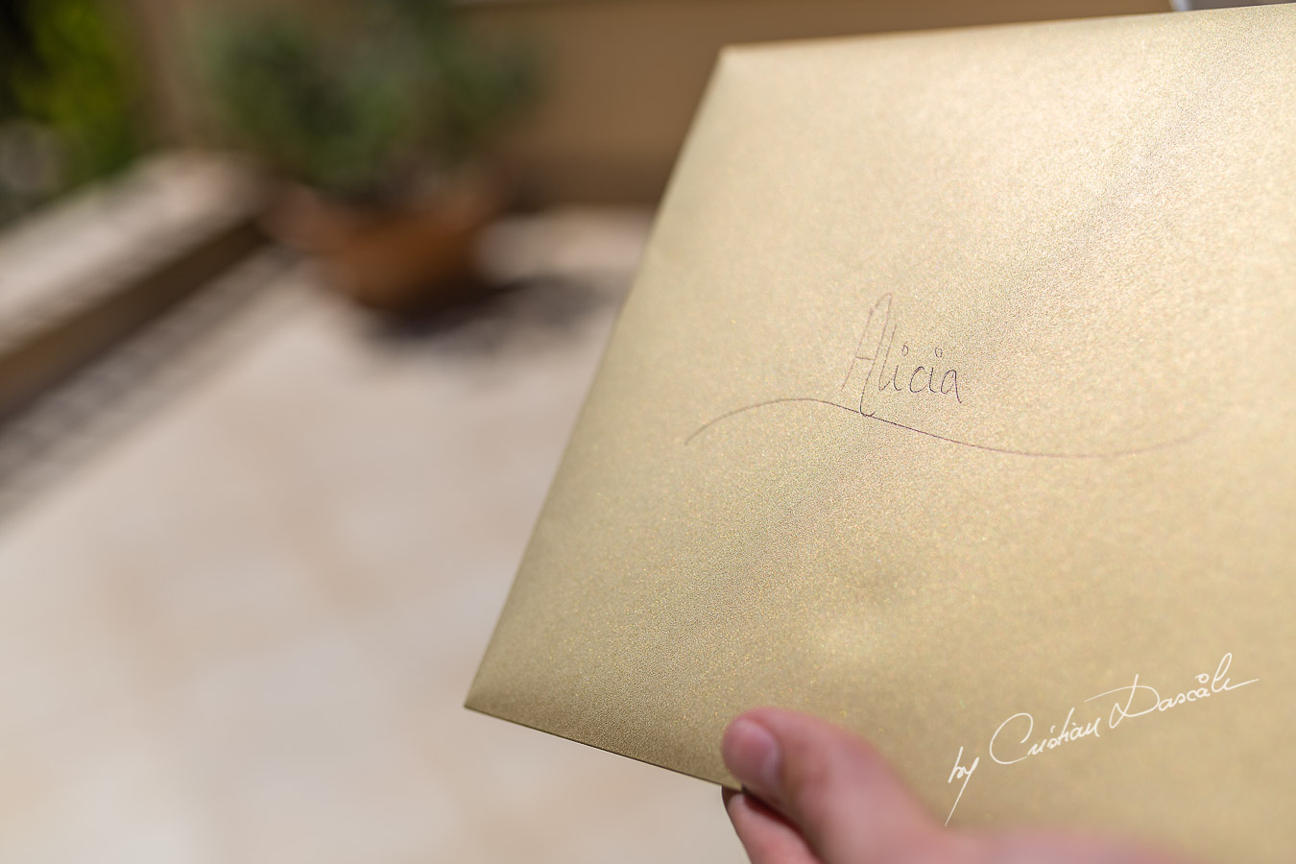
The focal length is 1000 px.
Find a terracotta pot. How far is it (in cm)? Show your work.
Position in the image: (395, 244)
Opposite edges: (270, 230), (474, 244)
Apparent size = √((474 - 270)² + (244 - 230)²) = 204 px
Real size ≈ 38.0 cm
Depth = focal length · real size / apparent size = 1000 · 38.0 / 204 = 186.3 cm
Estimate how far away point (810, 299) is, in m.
0.424
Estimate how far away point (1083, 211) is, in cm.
38.7
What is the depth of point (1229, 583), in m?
0.330
